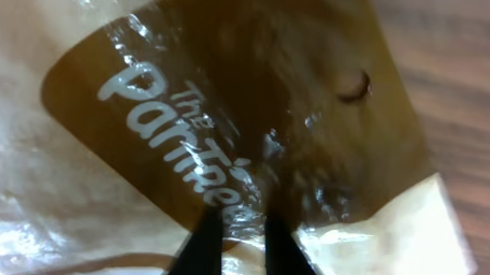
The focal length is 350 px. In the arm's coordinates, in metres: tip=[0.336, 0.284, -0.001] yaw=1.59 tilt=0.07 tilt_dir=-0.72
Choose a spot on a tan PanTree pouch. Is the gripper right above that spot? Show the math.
Tan PanTree pouch: at (226, 99)
Spot straight below the gripper: (252, 218)
Gap right in the picture ~ -0.006 m
Gap up in the picture ~ 0.038 m
Picture right, in the arm's axes = (cos(yaw), sin(yaw)) = (cos(1.59), sin(1.59)) = (-0.019, 1.000)
Picture up, in the arm's axes = (-sin(yaw), cos(yaw)) = (-1.000, -0.019)
Move = gap right * picture right + gap up * picture up = -0.006 * (-0.019, 1.000) + 0.038 * (-1.000, -0.019) = (-0.038, -0.007) m
Target = tip + move = (0.336, 0.284) + (-0.038, -0.007) = (0.298, 0.277) m
Distance to move = sqrt((-0.038)**2 + (-0.007)**2) = 0.039 m
Lined up (within 0.02 m)? 0.039 >= 0.02, so no
